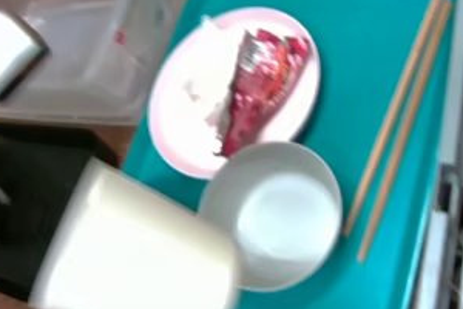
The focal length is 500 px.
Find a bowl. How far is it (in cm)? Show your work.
Pixel: (272, 198)
Opposite edges: (241, 151), (312, 273)
Span in pixels = √((312 − 241)² + (273 − 151)²) = 141 px
Actual span ≈ 11.4 cm
Distance = focal length × actual span ÷ span in pixels = 500 × 11.4 ÷ 141 = 40.4 cm
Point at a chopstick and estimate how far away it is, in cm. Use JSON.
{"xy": [419, 44], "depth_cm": 42.7}
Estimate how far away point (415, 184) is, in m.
0.39
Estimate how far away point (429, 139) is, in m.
0.39
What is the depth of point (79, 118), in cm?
59.1
